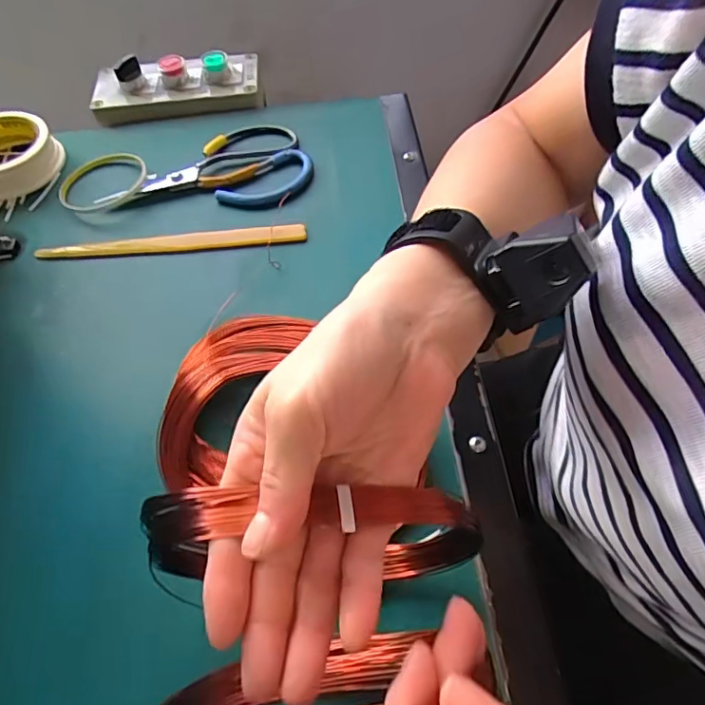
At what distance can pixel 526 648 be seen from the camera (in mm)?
430

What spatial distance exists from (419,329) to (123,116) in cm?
48.4

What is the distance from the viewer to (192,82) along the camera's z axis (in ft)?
1.78

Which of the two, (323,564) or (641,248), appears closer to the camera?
(323,564)

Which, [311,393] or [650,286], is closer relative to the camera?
[311,393]

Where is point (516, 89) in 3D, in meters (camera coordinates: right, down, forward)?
(0.381, -0.613, 1.203)

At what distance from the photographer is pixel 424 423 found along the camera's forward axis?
20.6cm

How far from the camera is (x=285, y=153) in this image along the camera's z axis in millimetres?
499

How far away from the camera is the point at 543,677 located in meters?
0.42

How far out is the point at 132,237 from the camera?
44.9 cm

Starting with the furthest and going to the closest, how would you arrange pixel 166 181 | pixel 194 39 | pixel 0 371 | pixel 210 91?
pixel 194 39 > pixel 210 91 > pixel 166 181 > pixel 0 371

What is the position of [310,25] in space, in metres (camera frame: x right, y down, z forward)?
(-0.084, -0.649, 1.005)

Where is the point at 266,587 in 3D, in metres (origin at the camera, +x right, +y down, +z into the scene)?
(-0.032, 0.086, 0.201)

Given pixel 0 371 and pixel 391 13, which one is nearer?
pixel 0 371

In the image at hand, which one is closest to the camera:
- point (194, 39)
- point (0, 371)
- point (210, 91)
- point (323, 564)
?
point (323, 564)

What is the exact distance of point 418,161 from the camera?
49.1 cm

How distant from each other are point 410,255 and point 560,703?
0.37 m

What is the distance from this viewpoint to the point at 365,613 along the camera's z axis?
7.67 inches

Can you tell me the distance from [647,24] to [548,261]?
12.5 centimetres

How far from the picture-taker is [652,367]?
0.790 ft

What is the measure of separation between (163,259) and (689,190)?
0.37 meters

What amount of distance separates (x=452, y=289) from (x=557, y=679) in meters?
0.35

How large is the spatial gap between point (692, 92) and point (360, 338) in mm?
174
